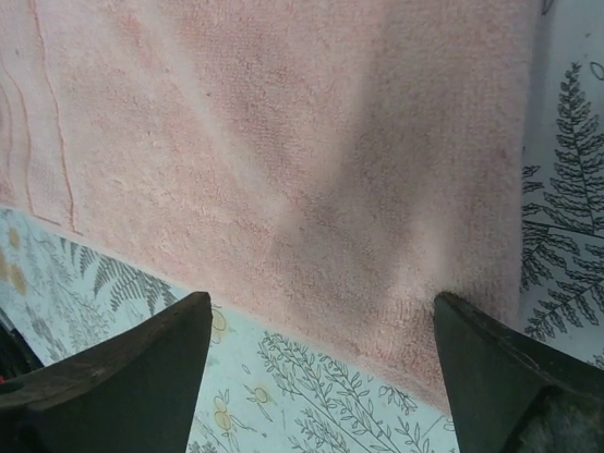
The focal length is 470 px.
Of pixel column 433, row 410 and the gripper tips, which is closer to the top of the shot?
the gripper tips

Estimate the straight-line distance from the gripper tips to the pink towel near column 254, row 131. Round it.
7 cm

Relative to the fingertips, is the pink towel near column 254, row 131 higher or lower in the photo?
higher

